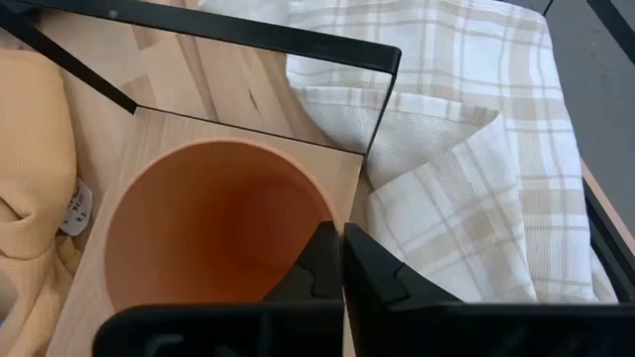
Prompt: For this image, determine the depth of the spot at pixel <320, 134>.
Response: Approximately 29.8 centimetres.

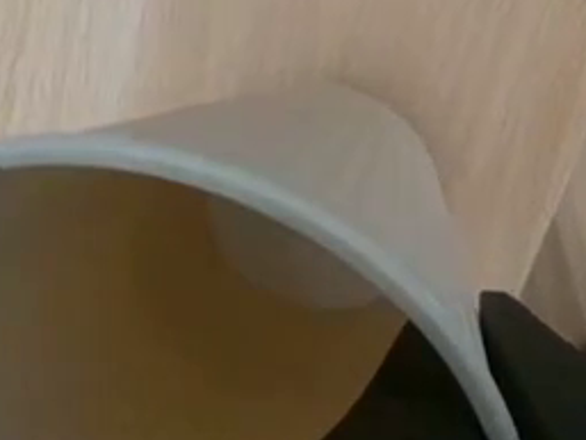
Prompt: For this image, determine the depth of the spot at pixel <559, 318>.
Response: Approximately 22.2 centimetres.

